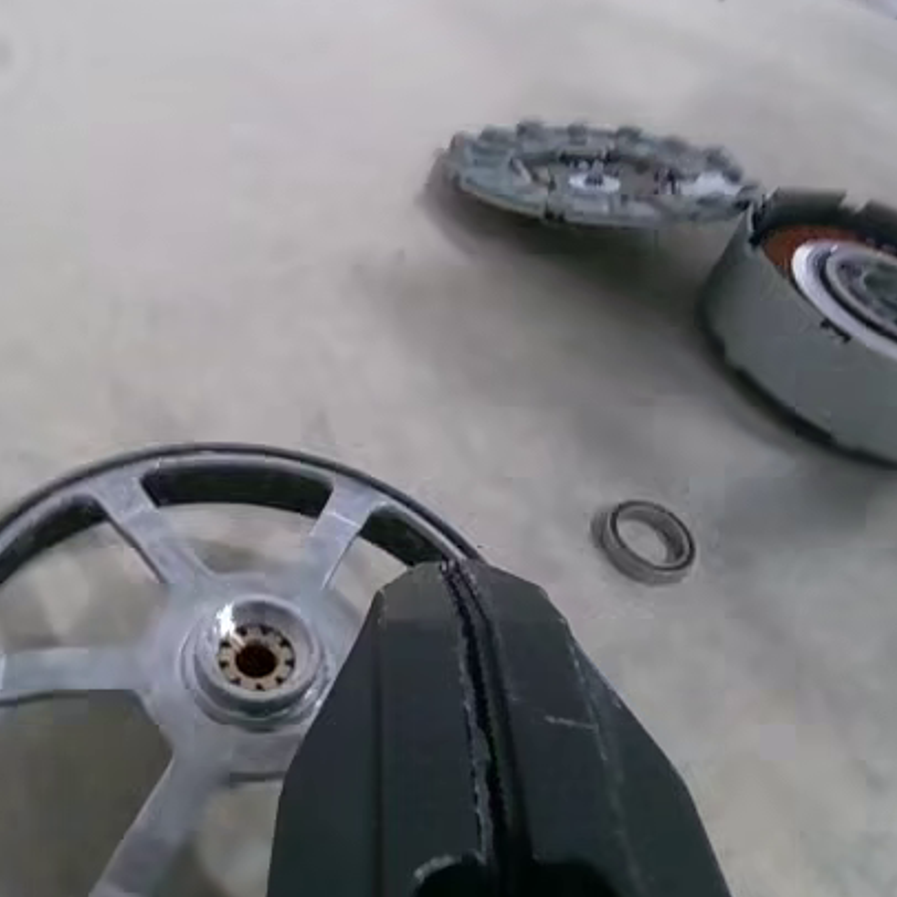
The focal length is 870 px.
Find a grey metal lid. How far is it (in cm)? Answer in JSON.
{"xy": [579, 175], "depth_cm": 25.0}
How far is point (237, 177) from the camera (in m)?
0.240
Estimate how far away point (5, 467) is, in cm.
15.8
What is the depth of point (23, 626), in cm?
13.0
